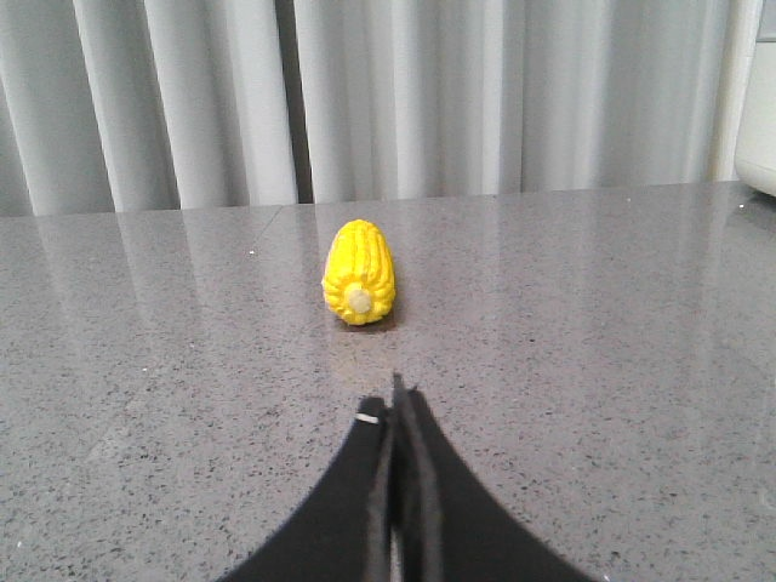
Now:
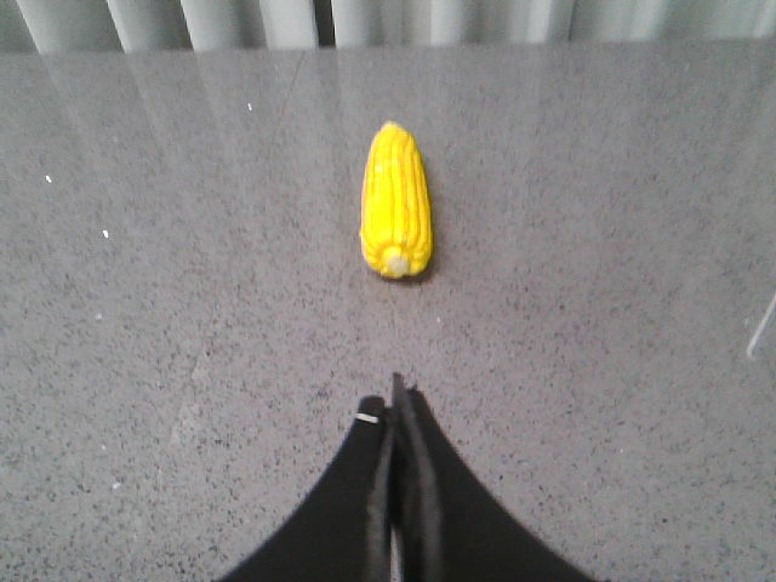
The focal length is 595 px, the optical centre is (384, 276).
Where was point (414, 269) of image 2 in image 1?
[376, 309]
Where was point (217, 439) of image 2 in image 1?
[144, 454]
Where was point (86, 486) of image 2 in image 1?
out of view
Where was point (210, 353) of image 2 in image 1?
[151, 389]
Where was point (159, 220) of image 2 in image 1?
[120, 303]
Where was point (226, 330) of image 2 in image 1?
[172, 372]
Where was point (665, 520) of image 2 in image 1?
[674, 494]
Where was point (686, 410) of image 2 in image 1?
[678, 405]
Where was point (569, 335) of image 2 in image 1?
[542, 358]
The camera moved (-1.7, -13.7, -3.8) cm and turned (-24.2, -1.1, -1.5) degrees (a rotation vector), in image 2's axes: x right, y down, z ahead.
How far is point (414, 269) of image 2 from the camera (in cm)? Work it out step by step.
Match in image 1: (376, 309)
Lens distortion: small
With the camera's turn undone = (376, 309) rotated by (24.2, 1.1, 1.5) degrees = (390, 47)
Disparity in y = 47 - 269 = -222 px
Pixels from centre = 47 - 276 = -229 px
Depth = (focal length × move down - pixels from centre × move ahead) / disparity = (595 × (-13.7) - (-229) × (-3.8)) / (-222) = (-8151.5 - 870.2) / (-222) = -9021.7 / (-222) = 40.6 cm
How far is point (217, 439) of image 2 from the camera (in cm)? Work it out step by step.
Match in image 1: (144, 454)
Lens distortion: small
With the camera's turn undone = (144, 454) rotated by (24.2, 1.1, 1.5) degrees = (163, 191)
Disparity in y = 191 - 439 = -248 px
Pixels from centre = 191 - 276 = -85 px
Depth = (focal length × move down - pixels from centre × move ahead) / disparity = (595 × (-13.7) - (-85) × (-3.8)) / (-248) = (-8151.5 - 323) / (-248) = -8474.5 / (-248) = 34.2 cm
